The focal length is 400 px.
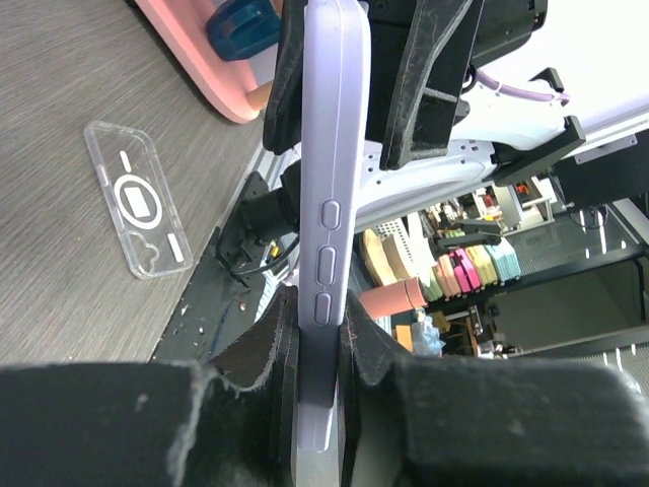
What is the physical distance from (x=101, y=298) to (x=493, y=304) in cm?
487.2

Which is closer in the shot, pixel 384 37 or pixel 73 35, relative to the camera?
pixel 384 37

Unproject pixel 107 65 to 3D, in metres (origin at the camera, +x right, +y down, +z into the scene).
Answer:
(-0.224, -0.185, 0.405)

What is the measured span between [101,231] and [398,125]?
0.304 meters

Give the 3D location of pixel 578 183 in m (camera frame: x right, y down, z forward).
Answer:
(0.576, -0.143, 0.898)

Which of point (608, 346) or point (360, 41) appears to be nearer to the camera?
point (360, 41)

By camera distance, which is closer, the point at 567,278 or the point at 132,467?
the point at 132,467

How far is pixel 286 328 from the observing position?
99 millimetres

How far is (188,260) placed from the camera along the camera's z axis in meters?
0.419

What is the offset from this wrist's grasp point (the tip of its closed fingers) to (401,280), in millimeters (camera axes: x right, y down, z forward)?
(164, 56, 698)

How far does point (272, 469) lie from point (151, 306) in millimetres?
319

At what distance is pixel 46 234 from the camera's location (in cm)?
29.0

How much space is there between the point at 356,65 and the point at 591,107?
0.860 m

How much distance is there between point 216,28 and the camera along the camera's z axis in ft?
1.788

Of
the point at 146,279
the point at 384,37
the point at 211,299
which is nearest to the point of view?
the point at 384,37

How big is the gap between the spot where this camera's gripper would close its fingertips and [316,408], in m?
0.045

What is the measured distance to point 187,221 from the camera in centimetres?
43.9

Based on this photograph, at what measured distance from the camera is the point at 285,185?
0.512m

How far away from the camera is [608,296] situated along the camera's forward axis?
431.8 centimetres

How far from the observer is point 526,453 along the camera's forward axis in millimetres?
30

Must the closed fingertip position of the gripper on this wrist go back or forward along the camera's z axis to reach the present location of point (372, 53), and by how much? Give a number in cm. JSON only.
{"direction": "forward", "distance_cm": 3.0}

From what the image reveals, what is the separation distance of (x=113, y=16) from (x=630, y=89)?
828mm

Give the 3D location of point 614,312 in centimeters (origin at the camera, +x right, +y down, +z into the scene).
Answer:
(307.6, 71.6, 419.7)

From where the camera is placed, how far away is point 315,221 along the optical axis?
0.297 ft

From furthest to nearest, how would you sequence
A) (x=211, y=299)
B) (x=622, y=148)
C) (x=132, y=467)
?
(x=622, y=148), (x=211, y=299), (x=132, y=467)

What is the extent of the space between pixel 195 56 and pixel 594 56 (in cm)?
66.2

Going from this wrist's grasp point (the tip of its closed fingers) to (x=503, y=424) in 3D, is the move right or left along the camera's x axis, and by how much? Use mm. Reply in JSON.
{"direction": "right", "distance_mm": 17}
